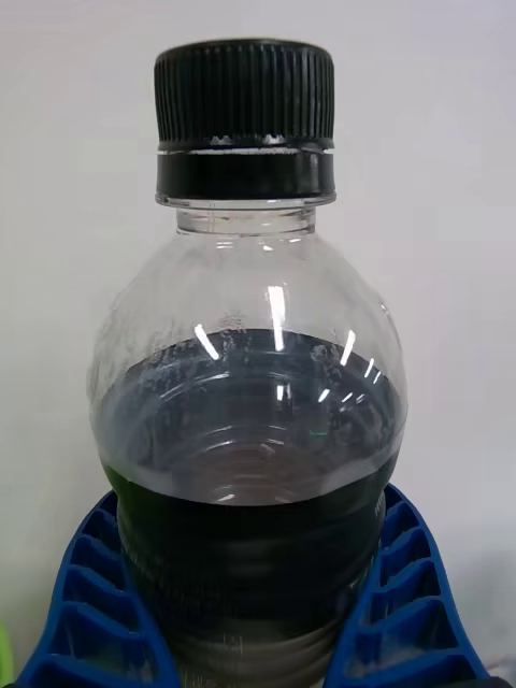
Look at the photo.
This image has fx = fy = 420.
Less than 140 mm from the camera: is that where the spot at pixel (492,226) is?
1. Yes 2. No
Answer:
2
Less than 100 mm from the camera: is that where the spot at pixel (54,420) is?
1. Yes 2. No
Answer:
2
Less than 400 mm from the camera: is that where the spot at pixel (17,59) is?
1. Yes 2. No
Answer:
1
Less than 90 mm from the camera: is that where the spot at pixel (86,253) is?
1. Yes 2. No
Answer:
2
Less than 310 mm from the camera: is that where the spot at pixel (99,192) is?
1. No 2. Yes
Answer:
2
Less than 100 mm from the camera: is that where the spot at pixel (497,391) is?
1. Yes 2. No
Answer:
2
